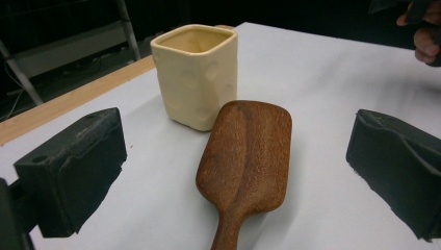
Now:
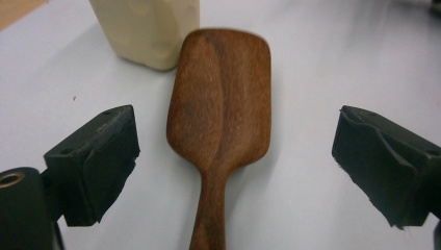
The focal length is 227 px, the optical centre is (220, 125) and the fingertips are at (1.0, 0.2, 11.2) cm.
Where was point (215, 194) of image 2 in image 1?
[229, 233]
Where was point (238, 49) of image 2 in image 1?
[263, 116]
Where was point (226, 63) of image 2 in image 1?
[251, 126]
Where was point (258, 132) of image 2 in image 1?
[274, 184]
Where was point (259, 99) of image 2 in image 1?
[277, 157]
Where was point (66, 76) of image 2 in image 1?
[129, 130]
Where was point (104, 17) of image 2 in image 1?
[165, 89]
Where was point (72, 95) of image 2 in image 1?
[130, 144]
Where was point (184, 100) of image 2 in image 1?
[214, 152]
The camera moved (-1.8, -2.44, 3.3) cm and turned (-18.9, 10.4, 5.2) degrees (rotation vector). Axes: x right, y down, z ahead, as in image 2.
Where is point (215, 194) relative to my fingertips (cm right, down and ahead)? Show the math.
Match in image 1: (229, 233)
Lens distortion: small
Corrected for the turn = (229, 233) rotated by (18.9, -10.4, -5.2) degrees = (194, 152)
Disparity in y = 152 - 194 = -42 px
Pixels from centre = 152 - 125 = 27 px
Depth = (focal length * move down - pixels from centre * move ahead) / disparity = (227 * (-2.44) - 27 * 3.3) / (-42) = (-553.88 - 89.1) / (-42) = -642.98 / (-42) = 15.3 cm
Right of the camera = (x - centre x) * depth / focal length = (215 - 220) * 15.3 / 227 = -0.3 cm
Down from the camera = (y - centre y) * depth / focal length = (194 - 125) * 15.3 / 227 = 4.7 cm
Offset = (right, down, depth) - fingertips = (-0.3, 4.7, 15.3) - (1.0, 0.2, 11.2) = (-1.3, 4.5, 4.1) cm
Is that point where the fingertips would close? no
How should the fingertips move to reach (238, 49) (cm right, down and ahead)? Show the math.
Match in image 1: (263, 116)
Lens distortion: small
Corrected for the turn = (263, 116) rotated by (18.9, -10.4, -5.2) degrees = (218, 36)
Disparity in x = 218 - 238 = -20 px
Pixels from centre = 218 - 220 = -2 px
Depth = (focal length * move right - pixels from centre * move ahead) / disparity = (227 * (-1.8) - (-2) * 3.3) / (-20) = (-408.6 - (-6.6)) / (-20) = -402 / (-20) = 20.1 cm
Right of the camera = (x - centre x) * depth / focal length = (238 - 220) * 20.1 / 227 = 1.6 cm
Down from the camera = (y - centre y) * depth / focal length = (49 - 125) * 20.1 / 227 = -6.7 cm
Offset = (right, down, depth) - fingertips = (1.6, -6.7, 20.1) - (1.0, 0.2, 11.2) = (0.6, -6.9, 8.9) cm
Is that point where the fingertips would close? no
